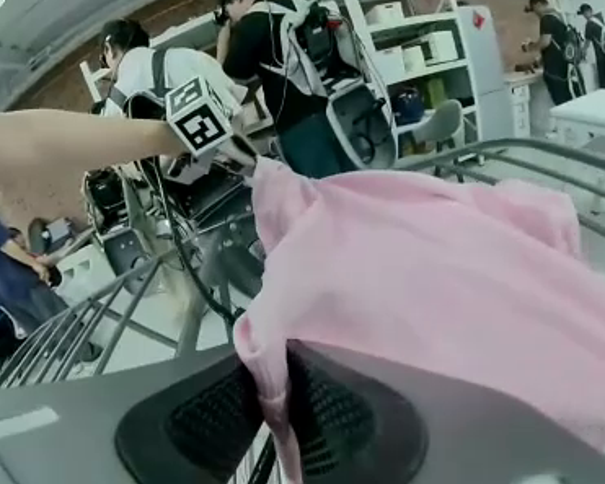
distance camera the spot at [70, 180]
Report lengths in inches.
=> Looks like 76.4 inches.
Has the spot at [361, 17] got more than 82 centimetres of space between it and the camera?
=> yes
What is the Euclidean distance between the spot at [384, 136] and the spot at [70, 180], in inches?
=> approx 118.9 inches
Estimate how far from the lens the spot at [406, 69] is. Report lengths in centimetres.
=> Estimated at 165.1 centimetres.
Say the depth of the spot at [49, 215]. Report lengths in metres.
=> Maybe 2.022 metres.
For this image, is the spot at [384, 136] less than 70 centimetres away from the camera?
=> no
